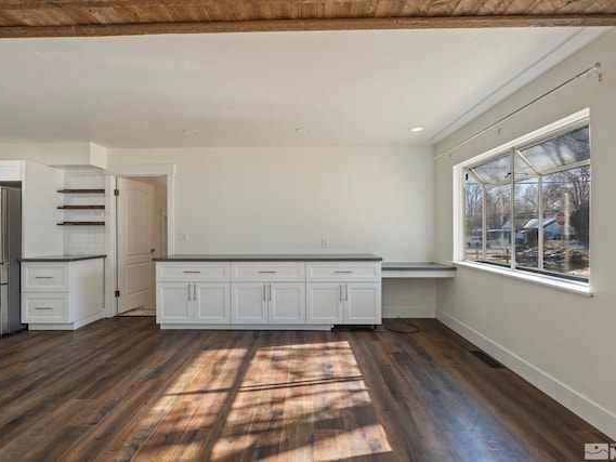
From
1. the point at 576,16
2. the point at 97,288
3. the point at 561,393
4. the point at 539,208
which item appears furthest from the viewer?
the point at 97,288

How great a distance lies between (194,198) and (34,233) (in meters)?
1.95

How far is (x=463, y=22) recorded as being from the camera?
1.46 meters

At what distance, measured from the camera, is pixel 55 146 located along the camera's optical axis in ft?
13.4

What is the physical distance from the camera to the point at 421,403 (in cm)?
219

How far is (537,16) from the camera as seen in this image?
56.8 inches

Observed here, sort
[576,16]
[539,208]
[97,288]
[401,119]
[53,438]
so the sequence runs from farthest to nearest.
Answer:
1. [97,288]
2. [401,119]
3. [539,208]
4. [53,438]
5. [576,16]

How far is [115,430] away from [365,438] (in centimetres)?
146

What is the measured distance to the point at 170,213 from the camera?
14.4ft

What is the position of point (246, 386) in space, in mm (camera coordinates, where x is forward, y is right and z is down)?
(2414, -466, 1177)

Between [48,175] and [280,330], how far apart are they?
362cm

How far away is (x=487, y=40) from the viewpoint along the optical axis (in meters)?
1.97

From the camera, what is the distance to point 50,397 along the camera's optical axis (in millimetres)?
2245

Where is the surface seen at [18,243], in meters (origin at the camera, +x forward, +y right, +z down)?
(3.77, -3.43, 0.16)

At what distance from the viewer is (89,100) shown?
2753 millimetres

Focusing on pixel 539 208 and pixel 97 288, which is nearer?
pixel 539 208

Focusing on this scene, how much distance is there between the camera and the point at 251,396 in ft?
7.46

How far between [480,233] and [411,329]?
137 cm

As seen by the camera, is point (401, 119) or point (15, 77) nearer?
point (15, 77)

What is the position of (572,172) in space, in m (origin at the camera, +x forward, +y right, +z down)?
(2.32, 1.89, -0.42)

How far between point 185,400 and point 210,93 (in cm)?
236

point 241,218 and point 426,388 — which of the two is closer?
point 426,388

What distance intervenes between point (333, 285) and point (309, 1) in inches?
116
